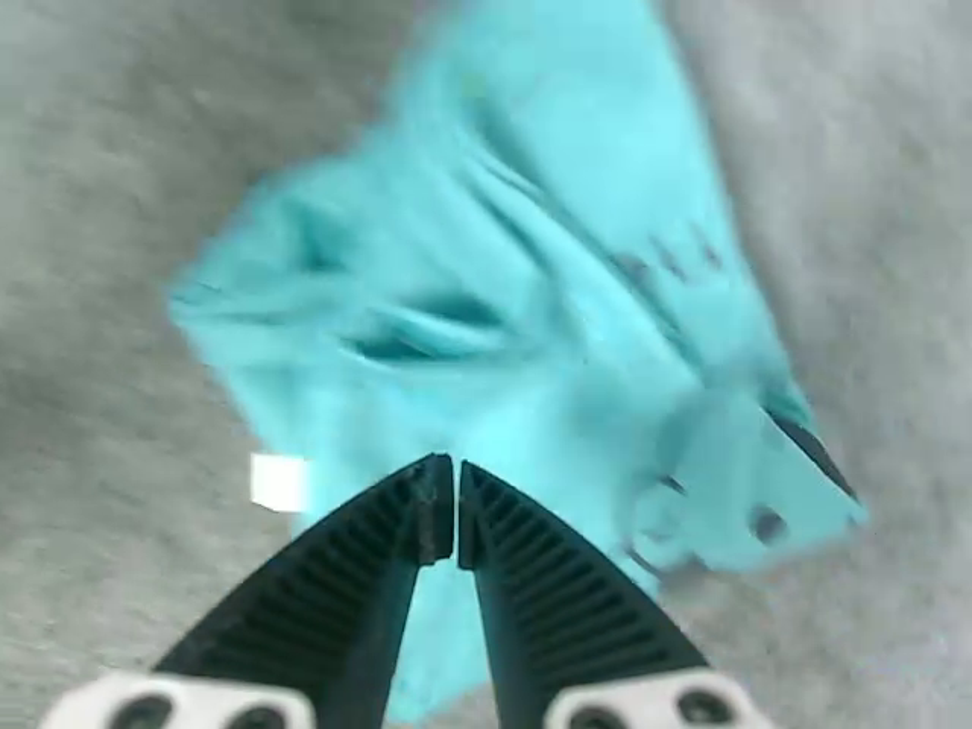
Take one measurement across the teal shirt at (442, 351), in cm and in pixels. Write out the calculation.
True size ≈ 14.2 cm
Edge pixels: (255, 429), (735, 232)
Size in pixels = √((735 - 255)² + (429 - 232)²) = 519 px
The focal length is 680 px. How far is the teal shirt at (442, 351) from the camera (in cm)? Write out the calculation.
Depth = focal length · true size / size in pixels = 680 · 14.2 / 519 = 18.6 cm
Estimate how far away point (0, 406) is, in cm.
18.9
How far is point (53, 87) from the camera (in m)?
0.161
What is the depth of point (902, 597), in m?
0.228
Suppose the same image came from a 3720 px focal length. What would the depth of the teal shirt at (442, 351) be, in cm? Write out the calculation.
Depth = focal length · true size / size in pixels = 3720 · 14.2 / 519 = 101.8 cm
